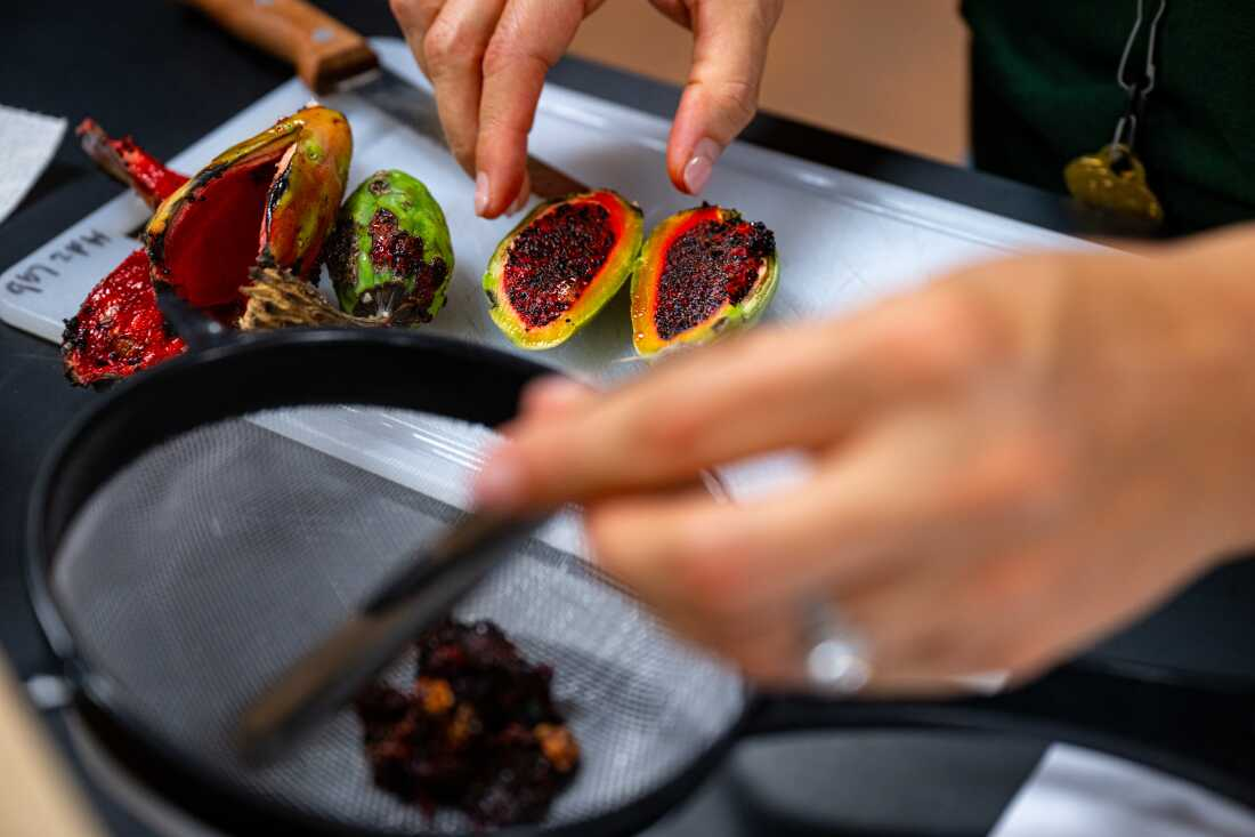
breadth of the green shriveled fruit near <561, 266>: 4 centimetres
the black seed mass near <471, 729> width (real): 5 centimetres
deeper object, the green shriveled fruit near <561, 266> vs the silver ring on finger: the green shriveled fruit
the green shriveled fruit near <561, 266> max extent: 6 centimetres
